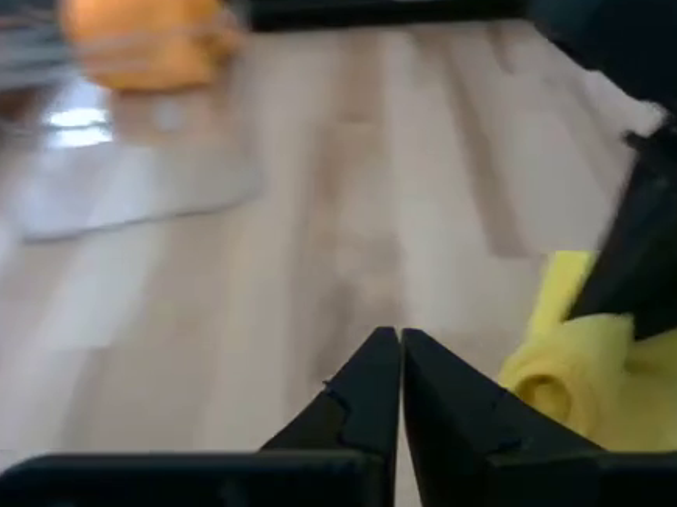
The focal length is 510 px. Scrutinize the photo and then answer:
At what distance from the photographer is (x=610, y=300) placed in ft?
0.579

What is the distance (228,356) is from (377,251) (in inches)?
3.65

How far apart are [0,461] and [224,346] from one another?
0.319 ft

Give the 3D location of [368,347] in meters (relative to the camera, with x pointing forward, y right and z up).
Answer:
(0.095, 0.006, -0.018)

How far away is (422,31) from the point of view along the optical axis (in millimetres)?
432

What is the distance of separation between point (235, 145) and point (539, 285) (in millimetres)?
211

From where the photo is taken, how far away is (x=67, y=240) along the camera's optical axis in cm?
28.8

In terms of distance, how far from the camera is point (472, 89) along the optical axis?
365 millimetres

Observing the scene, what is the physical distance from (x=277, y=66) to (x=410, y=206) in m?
0.195

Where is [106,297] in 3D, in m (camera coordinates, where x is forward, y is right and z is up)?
(0.257, -0.117, -0.023)

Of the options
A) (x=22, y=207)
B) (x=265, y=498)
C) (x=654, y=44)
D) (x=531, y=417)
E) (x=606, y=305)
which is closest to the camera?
(x=265, y=498)

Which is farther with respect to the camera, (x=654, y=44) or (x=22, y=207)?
(x=22, y=207)

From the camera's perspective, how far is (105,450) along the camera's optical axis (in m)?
0.202

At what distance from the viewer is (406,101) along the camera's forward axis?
36.0 centimetres

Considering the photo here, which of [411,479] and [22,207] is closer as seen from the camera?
[411,479]

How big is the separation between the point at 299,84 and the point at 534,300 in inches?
9.65

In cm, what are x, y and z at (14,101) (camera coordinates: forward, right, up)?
(39.4, -25.0, 11.7)

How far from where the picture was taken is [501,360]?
21.6 cm

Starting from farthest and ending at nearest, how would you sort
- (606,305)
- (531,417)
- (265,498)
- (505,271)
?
(505,271) → (606,305) → (531,417) → (265,498)

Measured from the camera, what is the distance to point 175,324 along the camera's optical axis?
24.2 cm

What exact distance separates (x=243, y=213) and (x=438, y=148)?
0.129m

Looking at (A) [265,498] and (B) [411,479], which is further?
(B) [411,479]

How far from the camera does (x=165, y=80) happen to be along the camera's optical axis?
38.3cm
